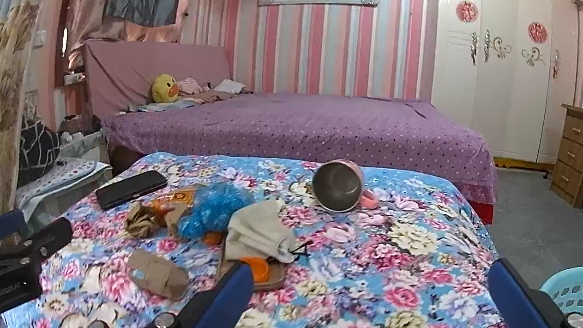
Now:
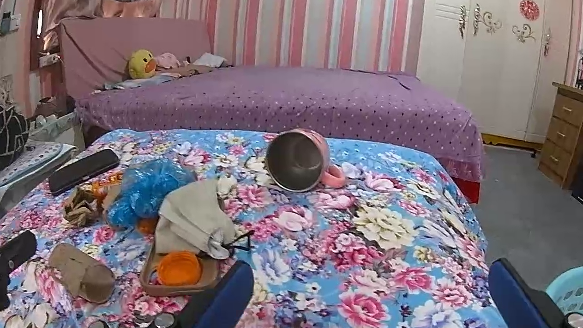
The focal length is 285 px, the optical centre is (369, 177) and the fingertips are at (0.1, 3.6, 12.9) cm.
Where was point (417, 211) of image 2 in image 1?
[439, 226]
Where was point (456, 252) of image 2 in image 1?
[471, 256]
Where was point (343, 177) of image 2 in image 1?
[376, 199]
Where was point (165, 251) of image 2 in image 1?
[235, 258]
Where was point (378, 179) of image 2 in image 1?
[406, 201]
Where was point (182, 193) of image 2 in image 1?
[249, 211]
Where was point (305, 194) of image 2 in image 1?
[346, 213]
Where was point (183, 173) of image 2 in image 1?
[244, 195]
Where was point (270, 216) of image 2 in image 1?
[319, 231]
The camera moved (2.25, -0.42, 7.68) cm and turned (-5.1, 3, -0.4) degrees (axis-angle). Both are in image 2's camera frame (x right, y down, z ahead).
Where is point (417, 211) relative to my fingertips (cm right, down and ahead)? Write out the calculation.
Same point in image 1: (439, 226)
Lens distortion: too large to triangulate
Depth by eye ≈ 32.5 cm
Right of the camera = (x - centre x) · depth / focal length = (417 - 369) · 32.5 / 285 = 5.5 cm
Down from the camera = (y - centre y) · depth / focal length = (211 - 177) · 32.5 / 285 = 3.9 cm
From the fingertips = (right, down, depth) - fingertips = (5.5, 3.9, 32.5) - (0.1, 3.6, 12.9) = (5.4, 0.3, 19.6) cm
Between the fingers? no
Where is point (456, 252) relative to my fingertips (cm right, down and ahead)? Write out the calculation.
Same point in image 1: (471, 256)
Lens distortion: too large to triangulate
Depth by eye ≈ 26.6 cm
Right of the camera ≈ 8.6 cm
Down from the camera ≈ 7.4 cm
From the fingertips = (right, down, depth) - fingertips = (8.6, 7.4, 26.6) - (0.1, 3.6, 12.9) = (8.5, 3.8, 13.7) cm
Between the fingers? no
